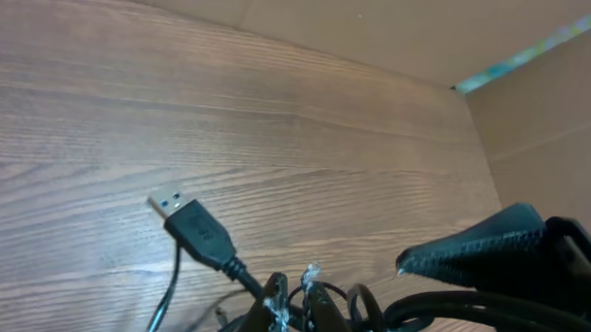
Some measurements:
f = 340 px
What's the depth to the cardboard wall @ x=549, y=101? Approx. 82.3cm
